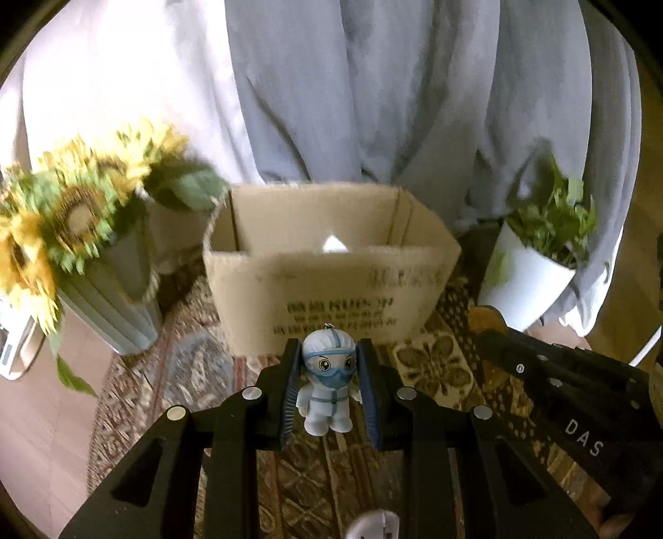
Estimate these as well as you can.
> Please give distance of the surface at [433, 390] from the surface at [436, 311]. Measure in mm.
Estimated: 132 millimetres.
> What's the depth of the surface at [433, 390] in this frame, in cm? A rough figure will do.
The surface at [433, 390] sits about 26 centimetres away.
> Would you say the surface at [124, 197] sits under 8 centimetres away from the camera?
no
